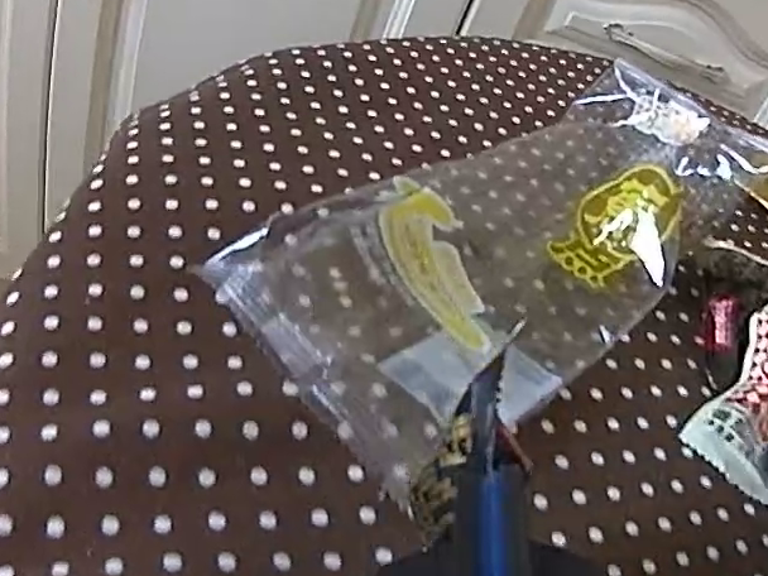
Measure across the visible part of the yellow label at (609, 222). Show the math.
Real size ≈ 3.4 cm
Endpoints: (575, 214), (669, 236)
Size in the image = sqrt((669 - 575)^2 + (236 - 214)^2) = 97 px
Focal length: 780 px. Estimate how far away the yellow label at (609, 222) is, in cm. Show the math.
Distance = focal length * real size / size in the image = 780 * 3.4 / 97 = 27.3 cm
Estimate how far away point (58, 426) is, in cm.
15.4
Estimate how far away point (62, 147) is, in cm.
76.8
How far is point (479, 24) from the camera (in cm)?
70.7
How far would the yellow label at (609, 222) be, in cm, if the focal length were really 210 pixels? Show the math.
Distance = focal length * real size / size in the image = 210 * 3.4 / 97 = 7.4 cm
